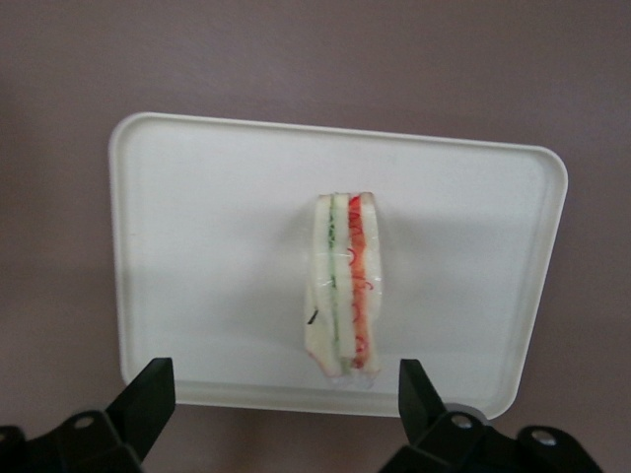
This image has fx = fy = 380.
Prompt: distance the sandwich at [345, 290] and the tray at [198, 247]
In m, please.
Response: Roughly 0.14 m.

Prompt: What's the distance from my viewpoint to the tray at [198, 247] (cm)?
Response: Roughly 33 cm.

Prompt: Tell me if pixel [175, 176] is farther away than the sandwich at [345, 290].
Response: Yes.

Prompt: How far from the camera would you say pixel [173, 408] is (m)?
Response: Roughly 0.15 m.

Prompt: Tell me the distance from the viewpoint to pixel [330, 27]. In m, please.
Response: Roughly 0.29 m.

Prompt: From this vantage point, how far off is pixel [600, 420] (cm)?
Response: Roughly 39 cm.

